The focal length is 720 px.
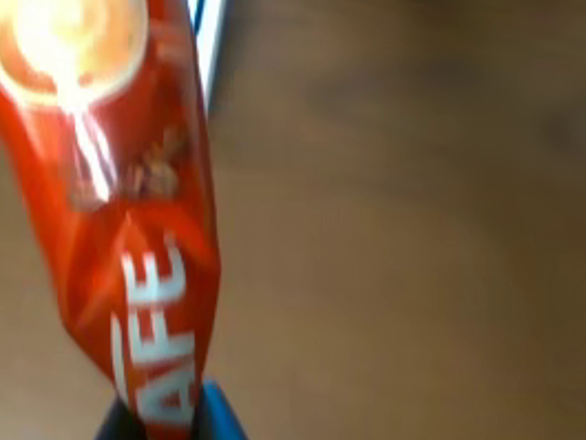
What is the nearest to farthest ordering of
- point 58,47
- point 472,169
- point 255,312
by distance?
point 58,47 → point 255,312 → point 472,169

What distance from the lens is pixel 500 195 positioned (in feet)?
1.394

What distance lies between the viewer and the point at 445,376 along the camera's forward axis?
0.403 m

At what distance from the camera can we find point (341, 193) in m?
0.413

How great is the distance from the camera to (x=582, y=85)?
44.4 cm

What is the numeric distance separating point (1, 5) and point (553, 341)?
0.394 m

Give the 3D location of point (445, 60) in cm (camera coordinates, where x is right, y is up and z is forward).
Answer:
(8.6, 9.3, 43.5)

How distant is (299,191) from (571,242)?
0.490 feet

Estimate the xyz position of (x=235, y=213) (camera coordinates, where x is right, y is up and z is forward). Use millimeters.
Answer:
(-33, 4, 403)

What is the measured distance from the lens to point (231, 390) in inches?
15.19

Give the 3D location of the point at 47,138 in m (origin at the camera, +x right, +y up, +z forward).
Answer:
(-0.025, 0.008, 0.071)

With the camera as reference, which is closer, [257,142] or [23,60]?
[23,60]

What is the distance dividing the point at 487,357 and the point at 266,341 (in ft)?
0.382

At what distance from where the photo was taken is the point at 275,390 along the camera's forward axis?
38.9 cm

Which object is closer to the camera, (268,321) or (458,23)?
(268,321)

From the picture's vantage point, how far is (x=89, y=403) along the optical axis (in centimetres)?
37.3

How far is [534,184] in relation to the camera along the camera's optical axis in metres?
0.429

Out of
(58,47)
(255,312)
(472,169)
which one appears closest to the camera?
(58,47)

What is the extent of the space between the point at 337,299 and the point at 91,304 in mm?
331

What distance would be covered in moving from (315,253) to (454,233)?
7.7 centimetres

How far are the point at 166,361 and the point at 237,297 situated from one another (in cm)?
31.8

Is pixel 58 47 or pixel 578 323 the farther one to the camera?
pixel 578 323

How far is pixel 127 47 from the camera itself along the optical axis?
7.0cm
